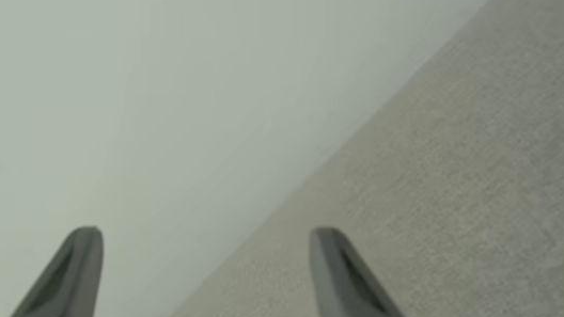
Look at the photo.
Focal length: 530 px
> Say which is nearer to the lens: the point at (267, 263) or the point at (306, 36).
(1) the point at (267, 263)
(2) the point at (306, 36)
1
> Let me know the depth of the point at (483, 235).
(1) 12cm
(2) 26cm
(3) 6cm
(4) 3cm
2
> Find the real distance, not the image one, between the point at (483, 235) and the point at (555, 222). No need to be exact.
3cm
> So is the point at (508, 169) further from the camera than 13cm, would you say?
(1) Yes
(2) No
1
